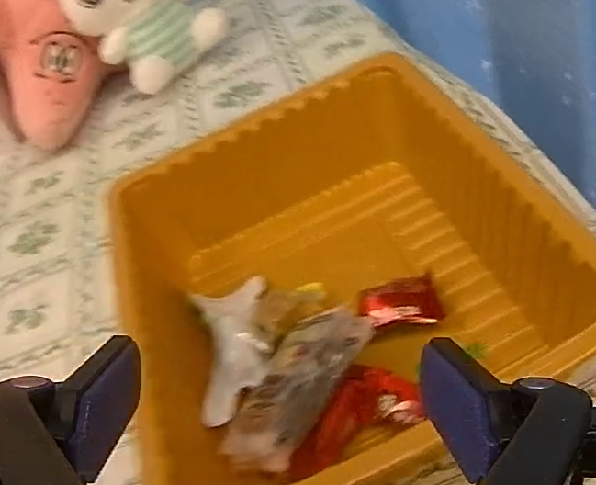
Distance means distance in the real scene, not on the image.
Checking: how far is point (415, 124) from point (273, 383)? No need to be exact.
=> ~19 cm
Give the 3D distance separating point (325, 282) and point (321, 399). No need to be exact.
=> ~12 cm
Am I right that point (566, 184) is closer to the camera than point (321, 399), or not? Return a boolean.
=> False
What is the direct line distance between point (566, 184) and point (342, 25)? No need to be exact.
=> ~32 cm
